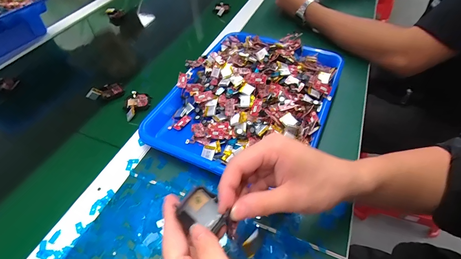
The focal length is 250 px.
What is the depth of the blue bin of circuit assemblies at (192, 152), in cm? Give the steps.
Edges: (143, 120), (326, 119)
Real size ≈ 31.4 cm
Apparent size = √((326 − 143)² + (120 − 119)²) = 183 px
Distance from the camera = focal length × real size / apparent size = 250 × 31.4 / 183 = 42.9 cm
